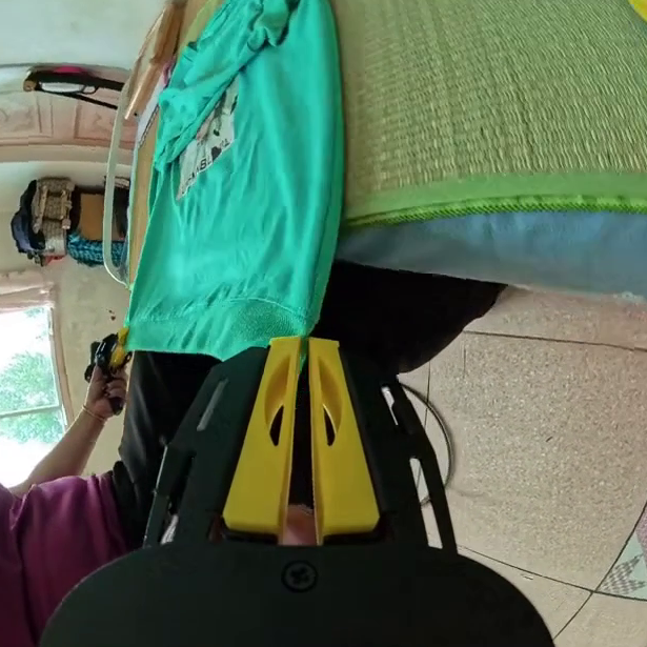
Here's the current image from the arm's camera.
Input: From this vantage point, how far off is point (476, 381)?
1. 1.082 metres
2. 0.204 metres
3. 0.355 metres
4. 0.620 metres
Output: 4
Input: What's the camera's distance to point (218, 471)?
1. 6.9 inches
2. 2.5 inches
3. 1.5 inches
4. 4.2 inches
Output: 2
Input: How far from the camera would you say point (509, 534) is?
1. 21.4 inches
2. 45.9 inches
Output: 1
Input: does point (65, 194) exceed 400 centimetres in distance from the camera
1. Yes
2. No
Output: 2
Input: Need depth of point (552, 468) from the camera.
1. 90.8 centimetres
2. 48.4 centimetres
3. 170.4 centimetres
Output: 2
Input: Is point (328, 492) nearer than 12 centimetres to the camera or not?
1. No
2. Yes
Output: 2
